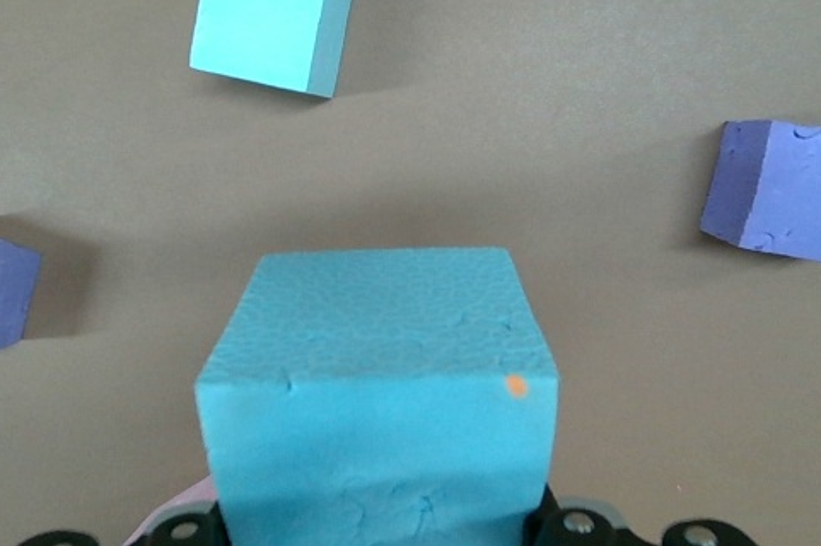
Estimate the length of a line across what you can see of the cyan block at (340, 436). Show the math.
Actual size ≈ 5.7 cm
Edges: (203, 436), (552, 436)
Size in pixels = 552 − 203 = 349 px
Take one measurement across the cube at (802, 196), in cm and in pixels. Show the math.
Actual size ≈ 5.9 cm
Edges: (790, 254), (817, 127)
Size in pixels = √((817 − 790)² + (254 − 127)²) = 130 px
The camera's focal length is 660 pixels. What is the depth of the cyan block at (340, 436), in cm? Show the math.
Distance from the camera = focal length × actual size ÷ size in pixels = 660 × 5.7 ÷ 349 = 10.8 cm
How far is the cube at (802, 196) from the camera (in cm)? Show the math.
Distance from the camera = focal length × actual size ÷ size in pixels = 660 × 5.9 ÷ 130 = 30.0 cm
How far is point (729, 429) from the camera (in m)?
0.375
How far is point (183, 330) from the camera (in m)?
0.395
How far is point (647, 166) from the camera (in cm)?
36.1
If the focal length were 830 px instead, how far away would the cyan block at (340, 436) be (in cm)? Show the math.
Distance from the camera = focal length × actual size ÷ size in pixels = 830 × 5.7 ÷ 349 = 13.6 cm
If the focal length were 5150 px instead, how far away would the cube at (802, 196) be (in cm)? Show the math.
Distance from the camera = focal length × actual size ÷ size in pixels = 5150 × 5.9 ÷ 130 = 233.7 cm
